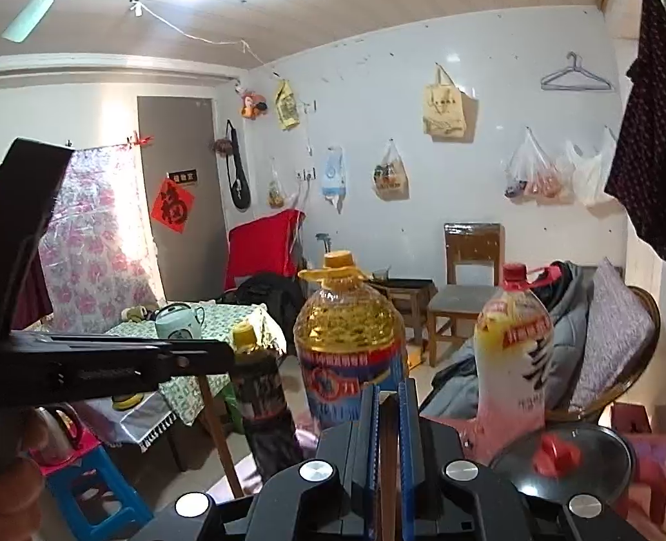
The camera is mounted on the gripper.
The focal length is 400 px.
Q: What's the spatial distance between pixel [430, 513] and pixel [418, 61]?
Options: 4.0 feet | 1.8 feet | 8.8 feet
A: 8.8 feet
Q: Say whether pixel [184, 413] sits closer to the lens than pixel [418, 61] does.
Options: Yes | No
A: Yes
Q: Pixel [180, 211] closer than pixel [430, 513]?
Options: Yes | No
A: No
Q: Pixel [363, 109] — depth?
Options: 8.5 feet | 4.4 feet
A: 8.5 feet
Q: Compare pixel [155, 306] with pixel [294, 153]: which one is closer to the camera?
Options: pixel [155, 306] | pixel [294, 153]
A: pixel [155, 306]
